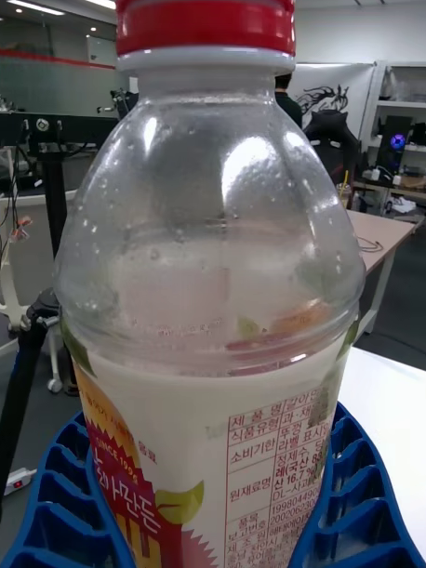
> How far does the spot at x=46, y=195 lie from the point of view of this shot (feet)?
1.9 ft
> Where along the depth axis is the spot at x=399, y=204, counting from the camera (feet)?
16.7 ft
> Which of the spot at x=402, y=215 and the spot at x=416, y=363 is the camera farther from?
The spot at x=402, y=215
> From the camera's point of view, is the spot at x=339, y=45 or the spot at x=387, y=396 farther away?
The spot at x=339, y=45
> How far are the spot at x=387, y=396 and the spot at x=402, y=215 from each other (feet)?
16.2 ft
